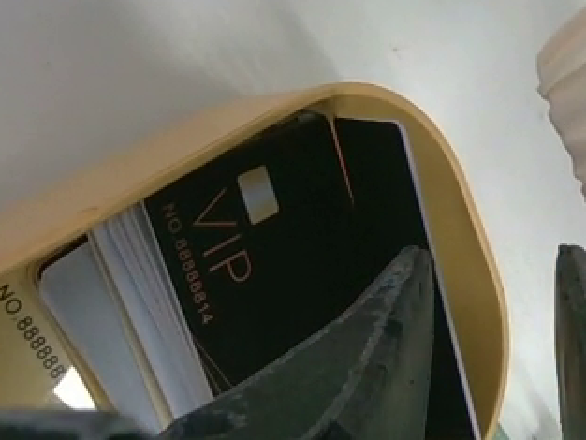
Which is closest to the camera between the spot at pixel <401, 23> and the spot at pixel <255, 261>?
The spot at pixel <255, 261>

Is it the spot at pixel <362, 171> or the spot at pixel <510, 163> that's farther from the camera?
The spot at pixel <510, 163>

What's the range from the camera to the spot at pixel <19, 180>? Measure in cm.
Approx. 17.2 centimetres

For this image, determine the depth of the spot at pixel <29, 399>. Measure in cm.
Approx. 16.2 centimetres

Not the pixel distance, the real one: how far is the spot at pixel <362, 171> from the spot at pixel <255, 261>? Measure in cm.
Approx. 3.0 centimetres

What distance separates the spot at pixel <562, 115> from the camera? Measure in cm.
Approx. 12.4 centimetres

